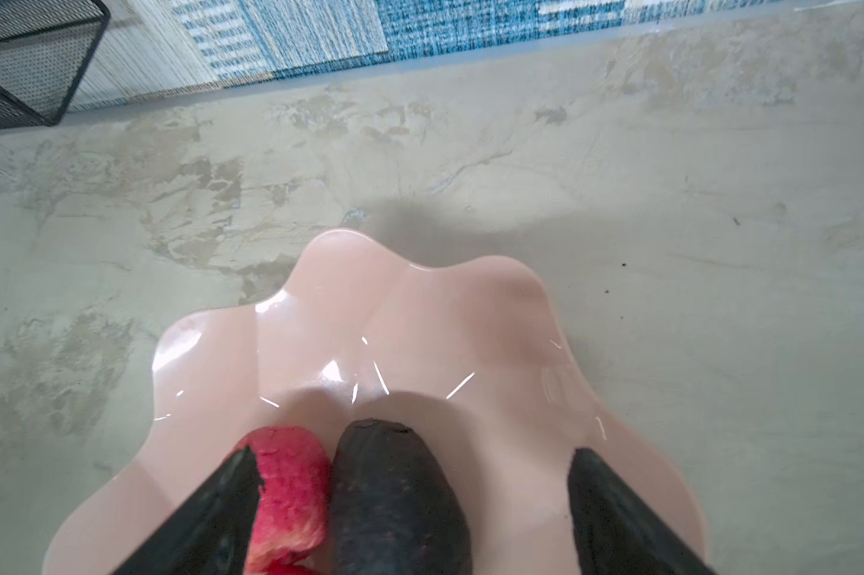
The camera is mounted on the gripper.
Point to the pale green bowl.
No pale green bowl in this image

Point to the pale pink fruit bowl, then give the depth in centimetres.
<405, 299>, 21.5 centimeters

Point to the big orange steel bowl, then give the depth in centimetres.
Not visible

